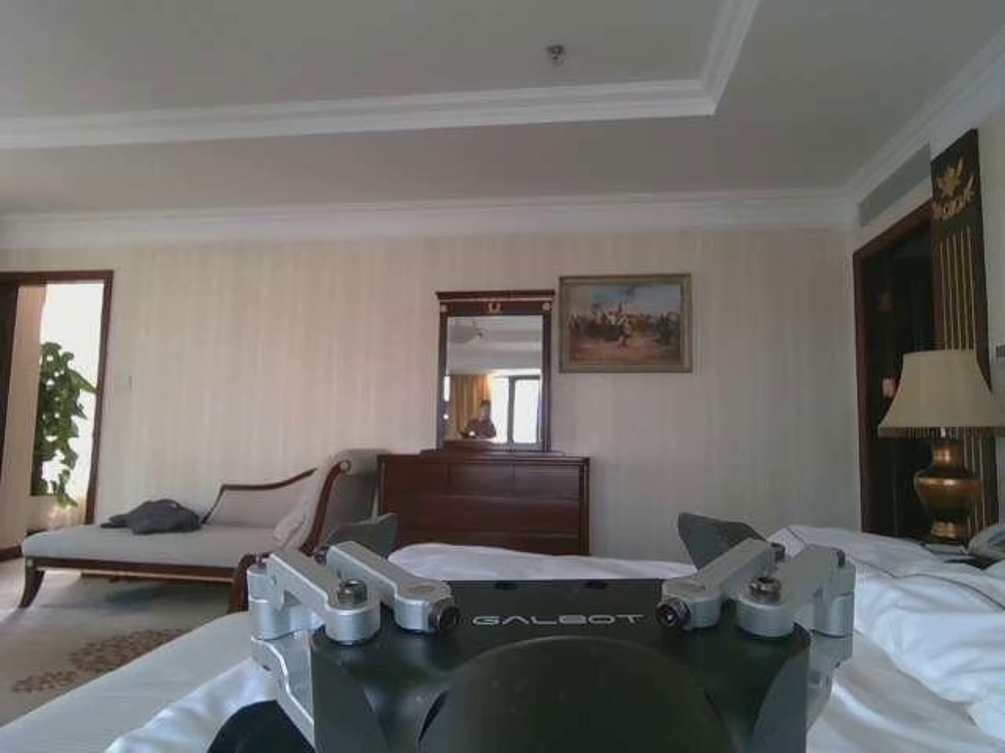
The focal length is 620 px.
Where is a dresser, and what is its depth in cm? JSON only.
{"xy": [514, 501], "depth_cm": 326.9}
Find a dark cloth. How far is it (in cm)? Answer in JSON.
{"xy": [159, 516], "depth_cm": 346.8}
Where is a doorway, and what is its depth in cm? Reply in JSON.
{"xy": [54, 312], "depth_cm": 439.0}
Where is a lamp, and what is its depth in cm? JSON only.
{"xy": [944, 400], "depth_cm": 222.7}
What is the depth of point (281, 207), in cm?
402.1
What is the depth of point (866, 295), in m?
3.42
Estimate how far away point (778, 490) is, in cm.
353.5
